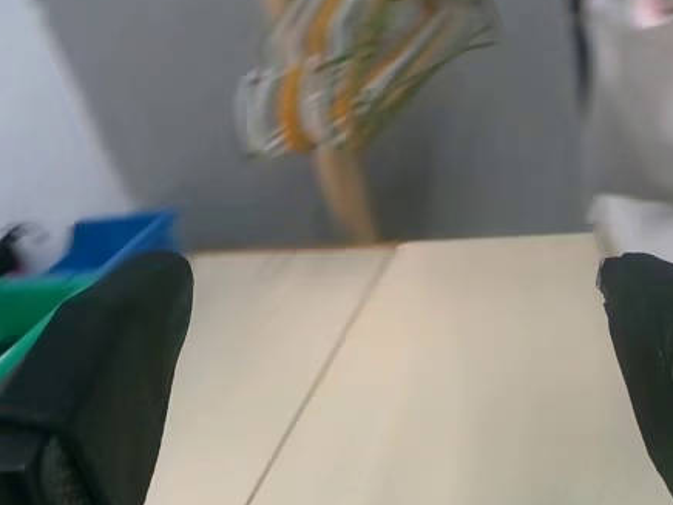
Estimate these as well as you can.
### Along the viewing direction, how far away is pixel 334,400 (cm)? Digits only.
40.4

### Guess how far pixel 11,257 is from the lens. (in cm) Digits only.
64.4

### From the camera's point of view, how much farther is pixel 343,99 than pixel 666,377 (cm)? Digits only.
32.0

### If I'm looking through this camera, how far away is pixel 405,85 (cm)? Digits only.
43.6

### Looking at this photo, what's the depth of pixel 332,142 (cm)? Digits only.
41.3

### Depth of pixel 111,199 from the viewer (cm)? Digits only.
80.3

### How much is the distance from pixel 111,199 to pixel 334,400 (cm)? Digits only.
52.3

